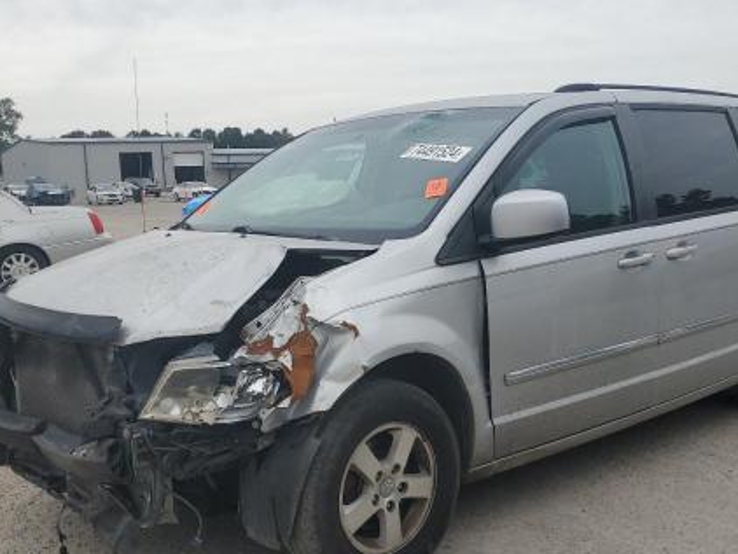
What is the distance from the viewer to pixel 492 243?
3818 mm

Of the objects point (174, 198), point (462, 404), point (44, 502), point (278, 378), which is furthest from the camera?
point (174, 198)

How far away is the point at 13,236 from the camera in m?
12.1

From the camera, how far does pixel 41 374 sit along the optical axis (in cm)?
367

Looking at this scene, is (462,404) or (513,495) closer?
(462,404)

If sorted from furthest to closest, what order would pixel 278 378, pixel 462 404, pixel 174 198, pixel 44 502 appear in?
1. pixel 174 198
2. pixel 44 502
3. pixel 462 404
4. pixel 278 378

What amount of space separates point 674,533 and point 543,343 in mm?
987

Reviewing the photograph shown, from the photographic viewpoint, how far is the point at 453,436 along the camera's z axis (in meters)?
3.63

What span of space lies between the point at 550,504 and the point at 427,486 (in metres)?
1.01

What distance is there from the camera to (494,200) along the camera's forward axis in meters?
3.92

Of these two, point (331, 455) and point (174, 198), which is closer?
point (331, 455)

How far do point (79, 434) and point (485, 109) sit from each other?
2316 millimetres

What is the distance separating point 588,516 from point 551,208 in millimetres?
1421

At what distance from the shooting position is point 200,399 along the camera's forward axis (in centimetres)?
316

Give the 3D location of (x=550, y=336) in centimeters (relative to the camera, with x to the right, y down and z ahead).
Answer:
(78, 26, 403)

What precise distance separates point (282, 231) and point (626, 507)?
6.60ft

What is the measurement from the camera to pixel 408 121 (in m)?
4.65

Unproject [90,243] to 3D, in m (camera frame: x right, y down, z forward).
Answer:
(-3.77, -0.44, 12.77)

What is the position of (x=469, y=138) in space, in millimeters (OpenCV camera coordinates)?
(444, -607, 4170)

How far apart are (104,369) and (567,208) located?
1.99 m

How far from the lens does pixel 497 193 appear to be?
3947 mm

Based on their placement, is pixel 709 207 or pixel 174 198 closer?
pixel 709 207

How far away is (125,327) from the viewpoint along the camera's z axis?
10.7ft
